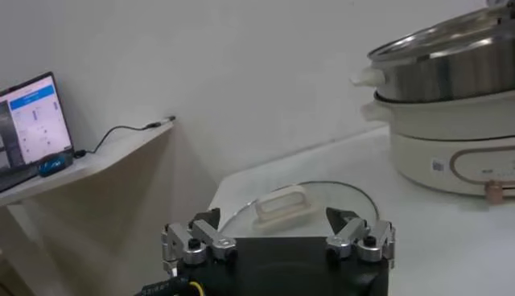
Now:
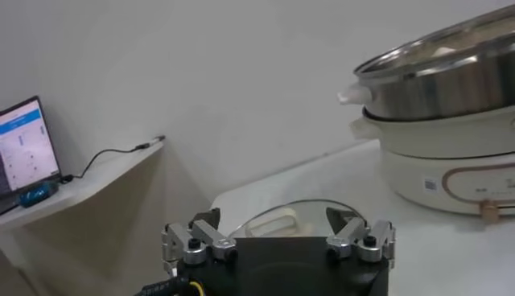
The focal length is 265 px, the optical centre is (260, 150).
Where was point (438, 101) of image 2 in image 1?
[450, 83]
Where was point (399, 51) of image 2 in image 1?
[413, 37]
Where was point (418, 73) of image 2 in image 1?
[432, 55]
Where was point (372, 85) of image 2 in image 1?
[385, 68]
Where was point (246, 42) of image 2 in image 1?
[259, 24]
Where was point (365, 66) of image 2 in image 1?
[380, 50]
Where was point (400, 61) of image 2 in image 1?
[414, 45]
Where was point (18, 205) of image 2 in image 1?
[35, 175]
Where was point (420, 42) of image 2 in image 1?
[435, 29]
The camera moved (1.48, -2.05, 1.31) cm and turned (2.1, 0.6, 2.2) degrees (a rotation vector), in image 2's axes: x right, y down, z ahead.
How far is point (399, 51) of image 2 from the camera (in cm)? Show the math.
Same point in image 1: (413, 37)
Lens distortion: small
Without the rotation = (413, 37) rotated by (-2.1, -0.6, -2.2) degrees = (403, 43)
Shift in y = 43 - 51 = -8 px, too small to triangulate
Depth by eye ~ 49.6 cm
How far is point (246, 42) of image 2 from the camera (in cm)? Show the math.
Same point in image 1: (259, 24)
Lens distortion: small
Without the rotation = (259, 24) rotated by (-2.1, -0.6, -2.2) degrees = (252, 36)
Shift in x = 252 - 246 = 6 px, too small to triangulate
Depth by eye ~ 66.2 cm
